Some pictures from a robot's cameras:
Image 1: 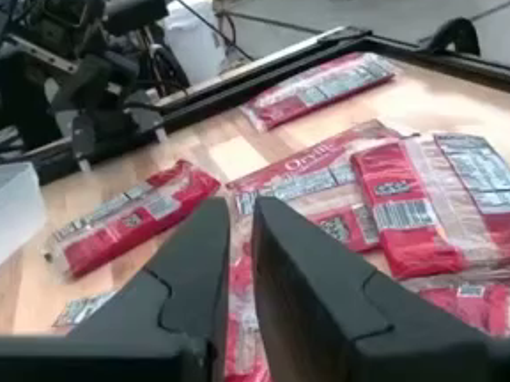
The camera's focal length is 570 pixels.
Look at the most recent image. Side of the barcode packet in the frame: right.
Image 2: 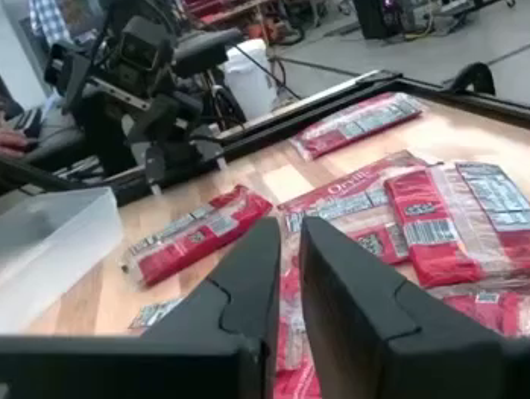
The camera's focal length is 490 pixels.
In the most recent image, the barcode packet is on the right.
